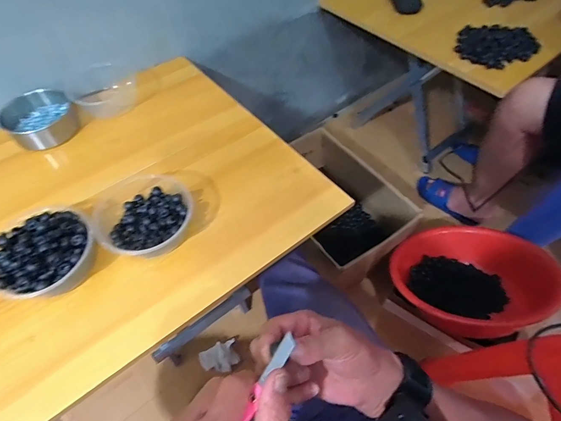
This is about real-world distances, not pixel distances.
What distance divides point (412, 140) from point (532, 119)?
1.674ft

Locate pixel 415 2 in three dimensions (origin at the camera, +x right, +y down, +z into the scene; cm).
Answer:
(31.2, -48.5, 79.4)

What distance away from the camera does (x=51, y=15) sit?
0.701m

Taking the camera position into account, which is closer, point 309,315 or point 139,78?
point 309,315

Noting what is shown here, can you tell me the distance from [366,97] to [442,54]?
0.476 metres

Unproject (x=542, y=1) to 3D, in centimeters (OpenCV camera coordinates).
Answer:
(55.2, -44.1, 73.5)

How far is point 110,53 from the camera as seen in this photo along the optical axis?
771mm

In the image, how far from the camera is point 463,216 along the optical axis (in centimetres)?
103.4

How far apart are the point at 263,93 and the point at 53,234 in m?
0.752

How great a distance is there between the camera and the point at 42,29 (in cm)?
70.7

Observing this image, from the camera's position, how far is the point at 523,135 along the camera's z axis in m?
0.736

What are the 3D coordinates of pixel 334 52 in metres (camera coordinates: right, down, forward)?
(0.171, -0.507, 1.080)

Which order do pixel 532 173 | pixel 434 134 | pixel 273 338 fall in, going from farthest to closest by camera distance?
pixel 434 134
pixel 532 173
pixel 273 338

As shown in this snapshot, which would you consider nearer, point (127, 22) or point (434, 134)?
point (127, 22)

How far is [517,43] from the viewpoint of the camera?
68.3 centimetres

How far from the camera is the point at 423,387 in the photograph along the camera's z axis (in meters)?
0.328

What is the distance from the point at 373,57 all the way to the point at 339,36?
0.473 feet

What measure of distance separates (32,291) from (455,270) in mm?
886

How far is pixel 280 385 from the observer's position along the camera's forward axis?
0.241 meters

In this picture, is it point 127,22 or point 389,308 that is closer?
point 127,22

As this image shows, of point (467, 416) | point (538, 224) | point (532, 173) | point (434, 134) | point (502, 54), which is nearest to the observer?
point (467, 416)

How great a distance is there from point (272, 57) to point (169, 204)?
63.8cm

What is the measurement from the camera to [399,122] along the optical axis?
120.5cm
